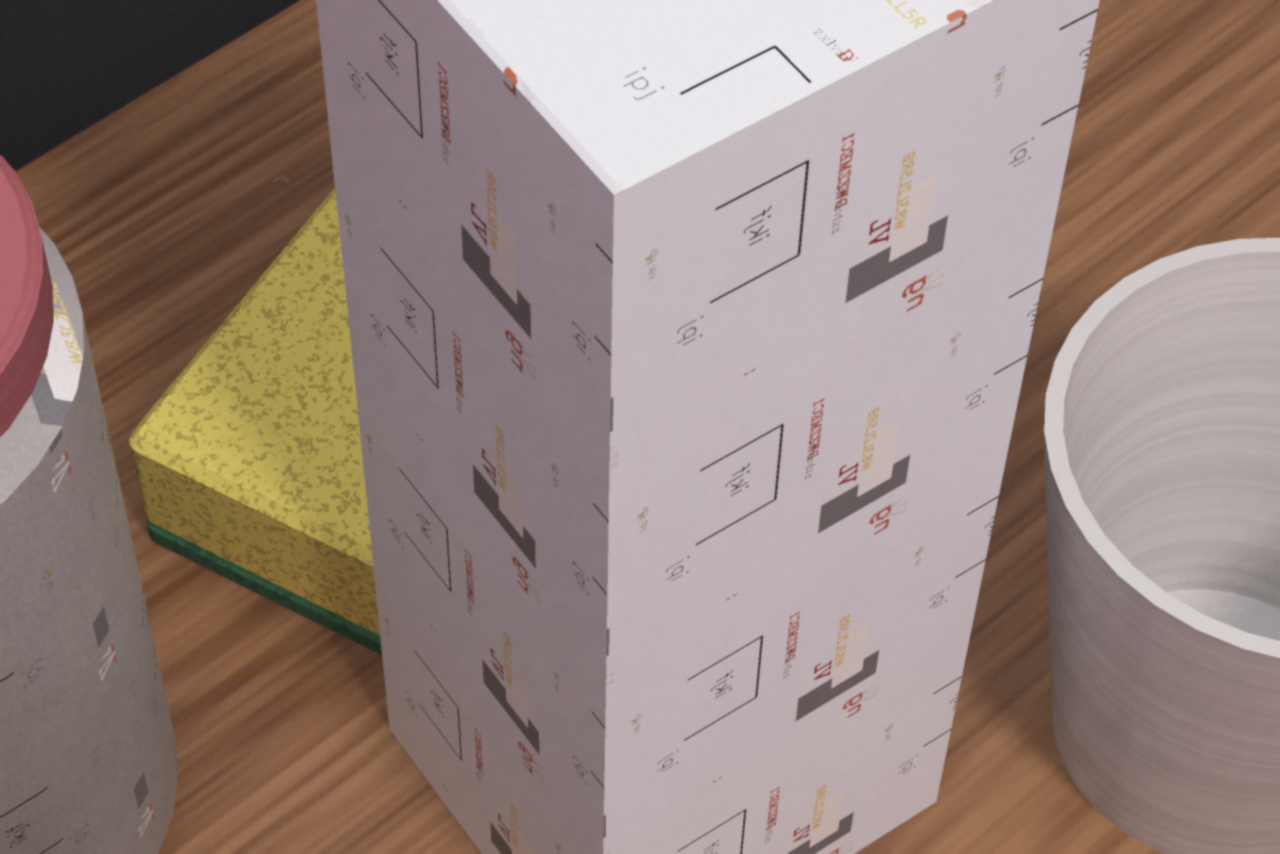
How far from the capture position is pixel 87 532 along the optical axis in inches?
16.98

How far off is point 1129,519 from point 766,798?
0.097 metres

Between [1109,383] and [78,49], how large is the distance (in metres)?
0.580

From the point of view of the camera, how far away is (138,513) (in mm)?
559

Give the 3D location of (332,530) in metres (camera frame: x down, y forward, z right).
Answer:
(0.019, 0.518, -0.055)

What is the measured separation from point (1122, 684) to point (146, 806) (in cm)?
16.7

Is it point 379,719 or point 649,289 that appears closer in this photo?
point 649,289

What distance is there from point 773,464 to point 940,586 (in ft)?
0.237

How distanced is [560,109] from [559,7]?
0.054 feet

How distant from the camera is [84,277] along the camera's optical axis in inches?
23.38

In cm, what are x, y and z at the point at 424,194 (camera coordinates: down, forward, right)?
(-3.1, 37.9, -2.8)

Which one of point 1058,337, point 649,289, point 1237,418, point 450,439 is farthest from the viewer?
point 1058,337

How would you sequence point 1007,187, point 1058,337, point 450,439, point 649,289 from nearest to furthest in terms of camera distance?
point 649,289, point 1007,187, point 450,439, point 1058,337

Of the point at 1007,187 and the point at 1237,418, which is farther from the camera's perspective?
the point at 1237,418

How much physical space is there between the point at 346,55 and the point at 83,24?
0.629 m

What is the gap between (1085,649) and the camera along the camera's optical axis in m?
0.481

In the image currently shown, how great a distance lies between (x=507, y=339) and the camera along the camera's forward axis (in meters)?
0.378

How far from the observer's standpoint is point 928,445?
419mm

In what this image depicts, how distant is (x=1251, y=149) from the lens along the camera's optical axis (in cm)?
62.1

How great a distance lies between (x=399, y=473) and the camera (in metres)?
0.449

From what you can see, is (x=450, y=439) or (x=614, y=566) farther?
(x=450, y=439)

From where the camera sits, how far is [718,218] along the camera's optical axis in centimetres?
34.2

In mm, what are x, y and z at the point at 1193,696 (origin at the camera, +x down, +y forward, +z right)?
(43, 462, 89)
